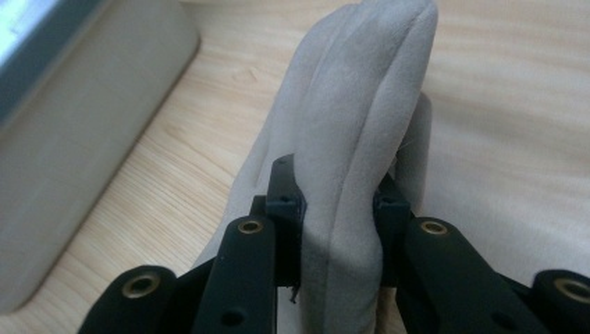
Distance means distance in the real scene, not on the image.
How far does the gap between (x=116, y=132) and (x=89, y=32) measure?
63mm

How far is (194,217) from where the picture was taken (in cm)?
18.1

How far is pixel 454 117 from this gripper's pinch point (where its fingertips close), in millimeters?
91

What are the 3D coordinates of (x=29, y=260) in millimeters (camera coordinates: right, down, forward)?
(-161, 57, 183)

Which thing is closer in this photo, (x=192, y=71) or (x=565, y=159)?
(x=565, y=159)

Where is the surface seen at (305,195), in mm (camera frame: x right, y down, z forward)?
(3, 8, 83)

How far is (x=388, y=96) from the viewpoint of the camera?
7.9 cm

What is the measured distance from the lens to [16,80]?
146 millimetres

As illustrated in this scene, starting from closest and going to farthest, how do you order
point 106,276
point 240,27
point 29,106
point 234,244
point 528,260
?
1. point 234,244
2. point 528,260
3. point 29,106
4. point 106,276
5. point 240,27

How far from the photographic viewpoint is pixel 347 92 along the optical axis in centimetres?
8.2

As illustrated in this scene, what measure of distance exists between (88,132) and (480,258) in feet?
0.696

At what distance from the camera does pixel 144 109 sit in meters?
0.216

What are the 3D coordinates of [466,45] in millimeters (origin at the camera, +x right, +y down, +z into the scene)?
(97, -69, 169)

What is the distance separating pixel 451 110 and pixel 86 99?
0.207m

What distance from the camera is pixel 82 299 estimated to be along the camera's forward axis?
18.2cm

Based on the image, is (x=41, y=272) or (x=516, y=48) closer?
(x=516, y=48)

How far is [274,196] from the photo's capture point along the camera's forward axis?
8.1 cm

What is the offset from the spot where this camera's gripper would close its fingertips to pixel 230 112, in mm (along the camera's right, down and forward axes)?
(-52, -46, 93)

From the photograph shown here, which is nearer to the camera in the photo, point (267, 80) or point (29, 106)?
point (29, 106)

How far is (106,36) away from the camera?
0.177 m

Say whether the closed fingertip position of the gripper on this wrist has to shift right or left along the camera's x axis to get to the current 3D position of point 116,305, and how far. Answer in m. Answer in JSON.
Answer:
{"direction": "left", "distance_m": 0.041}

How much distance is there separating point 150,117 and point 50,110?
6.6 centimetres

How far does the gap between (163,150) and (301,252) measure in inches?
6.40

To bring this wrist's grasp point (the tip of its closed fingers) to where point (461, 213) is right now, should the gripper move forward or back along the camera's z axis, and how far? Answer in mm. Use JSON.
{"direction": "forward", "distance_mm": 23}

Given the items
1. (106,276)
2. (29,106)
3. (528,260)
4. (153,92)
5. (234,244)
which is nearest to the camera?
(234,244)

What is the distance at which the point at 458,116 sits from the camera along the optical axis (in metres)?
0.154
